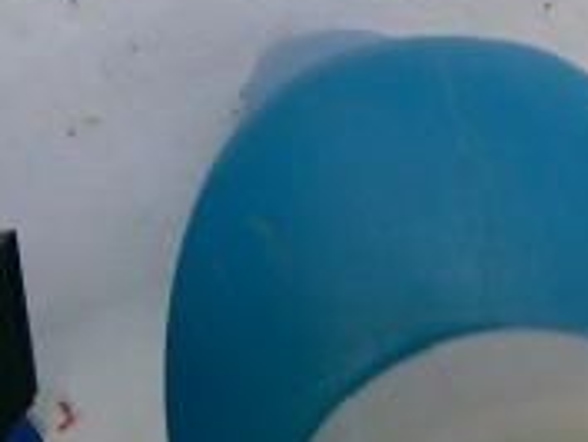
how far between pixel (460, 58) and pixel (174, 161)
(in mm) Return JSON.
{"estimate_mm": 166}
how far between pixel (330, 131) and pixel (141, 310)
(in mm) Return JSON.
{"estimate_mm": 183}
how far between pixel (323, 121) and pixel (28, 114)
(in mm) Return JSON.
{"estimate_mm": 178}
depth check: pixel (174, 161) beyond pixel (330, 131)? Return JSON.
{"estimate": true}
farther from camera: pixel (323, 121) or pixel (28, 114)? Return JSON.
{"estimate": "pixel (28, 114)"}
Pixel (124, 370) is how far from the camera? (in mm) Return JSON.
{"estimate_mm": 236}
